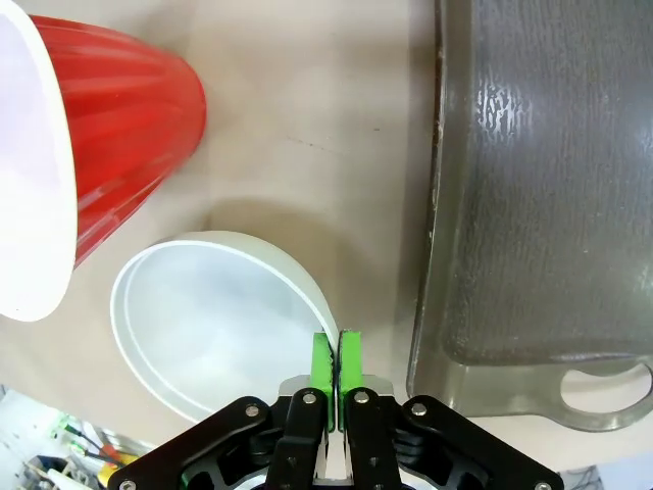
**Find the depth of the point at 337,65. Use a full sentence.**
The depth at the point at 337,65 is 140 mm.

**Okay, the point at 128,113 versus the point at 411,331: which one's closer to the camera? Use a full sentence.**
The point at 128,113 and the point at 411,331 differ in depth, and the closer of them is the point at 128,113.

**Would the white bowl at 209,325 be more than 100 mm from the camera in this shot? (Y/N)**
Y

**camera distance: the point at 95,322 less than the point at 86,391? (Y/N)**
Y

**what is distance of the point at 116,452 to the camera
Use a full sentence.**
From where the picture was taken, the point at 116,452 is about 560 mm away.

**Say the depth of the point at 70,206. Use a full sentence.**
Seen from the camera, the point at 70,206 lies at a depth of 63 mm.

